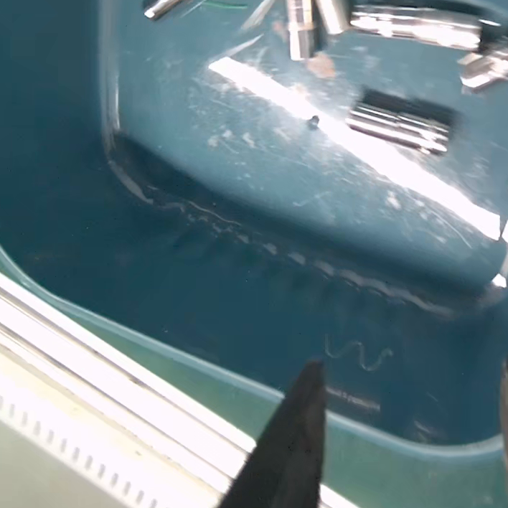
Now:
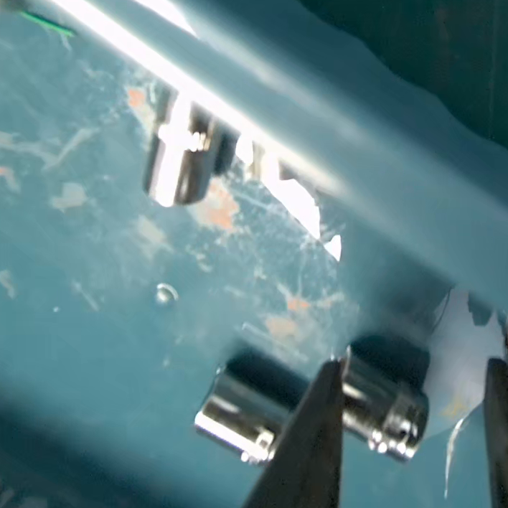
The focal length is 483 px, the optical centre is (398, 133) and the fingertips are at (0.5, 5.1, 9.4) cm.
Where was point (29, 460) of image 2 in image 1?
[278, 232]
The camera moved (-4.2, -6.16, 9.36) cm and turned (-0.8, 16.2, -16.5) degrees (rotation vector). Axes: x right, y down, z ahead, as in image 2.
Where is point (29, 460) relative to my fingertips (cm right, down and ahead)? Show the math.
Match in image 1: (278, 232)
Lens distortion: small
Without the rotation = (278, 232) rotated by (0.8, -16.2, 16.5) degrees = (93, 173)
Parallax in y = 173 - 460 = -287 px
Pixels from centre = 173 - 133 = 40 px
Depth = (focal length * move down - pixels from centre * move ahead) / parallax = (483 * (-6.16) - 40 * 9.36) / (-287) = (-2975.28 - 374.4) / (-287) = -3349.68 / (-287) = 11.7 cm
Right of the camera: about -9.0 cm
Down from the camera: about 7.4 cm
Offset = (right, down, depth) - fingertips = (-9.0, 7.4, 11.7) - (0.5, 5.1, 9.4) = (-9.5, 2.3, 2.3) cm
Between the fingers? no
